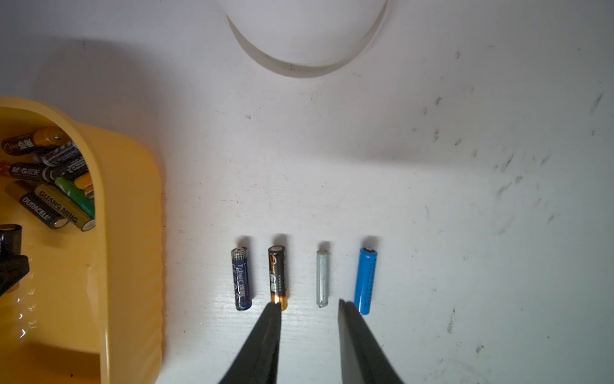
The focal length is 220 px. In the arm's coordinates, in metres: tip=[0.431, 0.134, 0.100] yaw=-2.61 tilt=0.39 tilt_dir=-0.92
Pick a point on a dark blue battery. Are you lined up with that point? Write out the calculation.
Dark blue battery: at (240, 252)
Where the gripper would land: (312, 246)
Offset right in the image ≈ -0.060 m
Offset up in the image ≈ -0.003 m
Image right, in the arm's axes = (cos(yaw), sin(yaw)) = (cos(-2.61), sin(-2.61)) = (-0.862, -0.507)
Image up, in the arm's axes = (-sin(yaw), cos(yaw)) = (0.507, -0.862)
Move = offset right × image right + offset up × image up = -0.060 × (-0.862, -0.507) + (-0.003) × (0.507, -0.862) = (0.050, 0.033) m
Goal = tip + move = (0.431, 0.134) + (0.050, 0.033) = (0.481, 0.167) m
Distance to move = √(0.050² + 0.033²) = 0.060 m
Lined up (within 0.02 m)? 0.060 ≥ 0.02, so no
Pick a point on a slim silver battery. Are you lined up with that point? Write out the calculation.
Slim silver battery: at (322, 253)
Where the gripper would land: (312, 246)
Offset right in the image ≈ 0.008 m
Offset up in the image ≈ -0.004 m
Image right, in the arm's axes = (cos(yaw), sin(yaw)) = (cos(-2.61), sin(-2.61)) = (-0.862, -0.507)
Image up, in the arm's axes = (-sin(yaw), cos(yaw)) = (0.507, -0.862)
Move = offset right × image right + offset up × image up = 0.008 × (-0.862, -0.507) + (-0.004) × (0.507, -0.862) = (-0.009, -0.001) m
Goal = tip + move = (0.431, 0.134) + (-0.009, -0.001) = (0.422, 0.133) m
Distance to move = √((-0.009)² + (-0.001)²) = 0.009 m
Lined up (within 0.02 m)? 0.009 < 0.02, so yes
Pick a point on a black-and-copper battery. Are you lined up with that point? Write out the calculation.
Black-and-copper battery: at (276, 251)
Where the gripper would land: (312, 246)
Offset right in the image ≈ -0.030 m
Offset up in the image ≈ -0.001 m
Image right, in the arm's axes = (cos(yaw), sin(yaw)) = (cos(-2.61), sin(-2.61)) = (-0.862, -0.507)
Image up, in the arm's axes = (-sin(yaw), cos(yaw)) = (0.507, -0.862)
Move = offset right × image right + offset up × image up = -0.030 × (-0.862, -0.507) + (-0.001) × (0.507, -0.862) = (0.025, 0.016) m
Goal = tip + move = (0.431, 0.134) + (0.025, 0.016) = (0.456, 0.150) m
Distance to move = √(0.025² + 0.016²) = 0.030 m
Lined up (within 0.02 m)? 0.030 ≥ 0.02, so no
